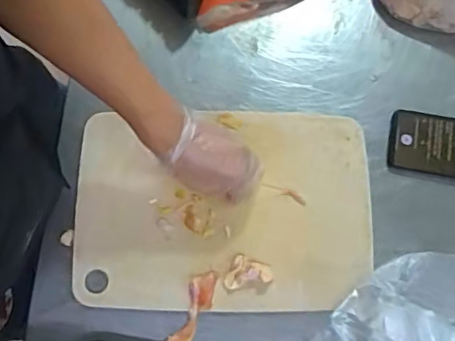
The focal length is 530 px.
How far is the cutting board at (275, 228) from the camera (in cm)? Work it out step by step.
Opposite edges: (73, 216), (371, 216)
True size ≈ 35.4 cm
Size in pixels = 371 − 73 = 298 px
Distance = focal length × true size / size in pixels = 530 × 35.4 / 298 = 63.0 cm
